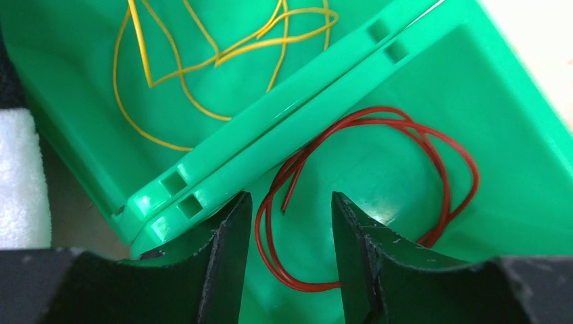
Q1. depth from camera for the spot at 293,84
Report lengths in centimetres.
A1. 10.4 centimetres

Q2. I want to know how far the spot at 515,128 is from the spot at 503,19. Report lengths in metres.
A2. 0.114 metres

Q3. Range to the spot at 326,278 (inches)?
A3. 7.0 inches

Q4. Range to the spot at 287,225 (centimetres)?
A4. 17.8 centimetres

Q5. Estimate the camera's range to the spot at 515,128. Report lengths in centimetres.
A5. 11.3 centimetres

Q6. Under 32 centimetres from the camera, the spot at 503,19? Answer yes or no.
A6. Yes

